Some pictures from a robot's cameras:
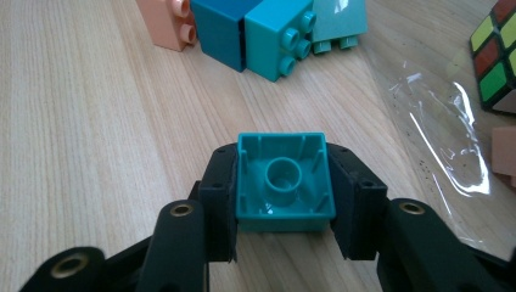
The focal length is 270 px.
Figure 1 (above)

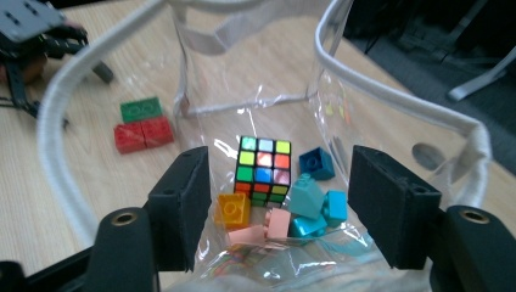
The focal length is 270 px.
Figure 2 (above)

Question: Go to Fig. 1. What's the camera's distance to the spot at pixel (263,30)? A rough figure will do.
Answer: 0.12 m

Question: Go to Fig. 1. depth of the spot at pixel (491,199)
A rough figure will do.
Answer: 0.11 m

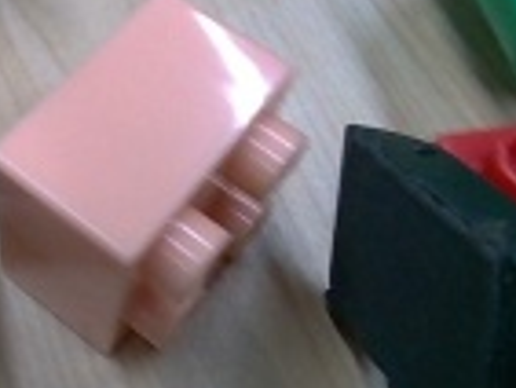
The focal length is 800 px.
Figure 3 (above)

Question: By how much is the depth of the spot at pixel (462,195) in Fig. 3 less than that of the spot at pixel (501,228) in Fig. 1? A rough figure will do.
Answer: 0.02 m

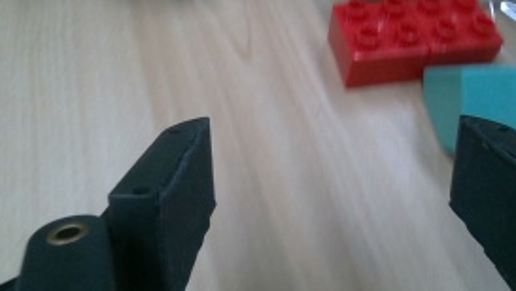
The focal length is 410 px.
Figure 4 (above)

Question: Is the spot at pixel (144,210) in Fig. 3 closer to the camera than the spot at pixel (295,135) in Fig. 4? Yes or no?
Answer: yes

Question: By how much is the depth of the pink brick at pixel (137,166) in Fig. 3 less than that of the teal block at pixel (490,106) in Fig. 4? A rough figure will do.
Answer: 0.05 m

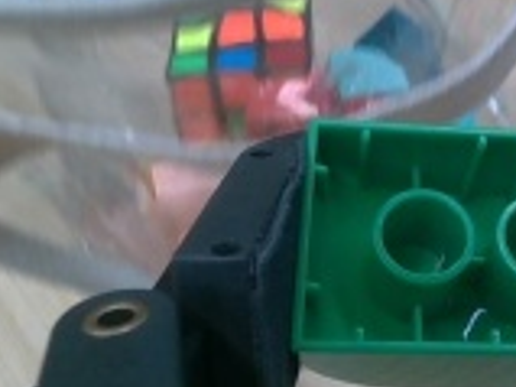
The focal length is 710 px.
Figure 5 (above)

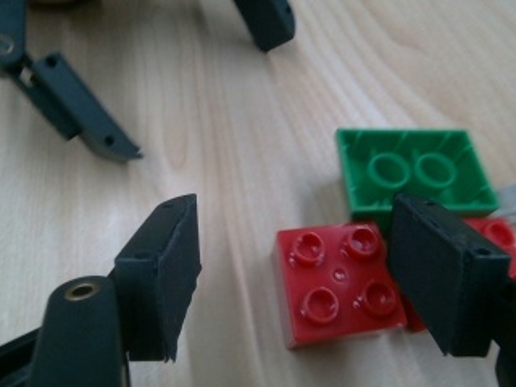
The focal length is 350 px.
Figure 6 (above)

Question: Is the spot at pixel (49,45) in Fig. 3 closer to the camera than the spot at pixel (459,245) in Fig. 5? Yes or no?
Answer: no

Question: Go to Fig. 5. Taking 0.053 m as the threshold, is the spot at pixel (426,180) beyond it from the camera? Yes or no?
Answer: yes

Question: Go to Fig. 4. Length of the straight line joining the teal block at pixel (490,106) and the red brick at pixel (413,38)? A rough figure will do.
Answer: 0.04 m

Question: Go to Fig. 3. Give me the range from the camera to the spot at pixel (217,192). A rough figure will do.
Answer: 0.09 m

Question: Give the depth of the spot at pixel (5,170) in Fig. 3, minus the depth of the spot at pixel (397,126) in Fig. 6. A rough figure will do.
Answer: -0.08 m

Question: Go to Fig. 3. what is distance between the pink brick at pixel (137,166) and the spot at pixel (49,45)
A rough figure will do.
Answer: 0.06 m

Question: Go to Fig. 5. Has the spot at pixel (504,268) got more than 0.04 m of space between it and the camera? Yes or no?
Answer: yes

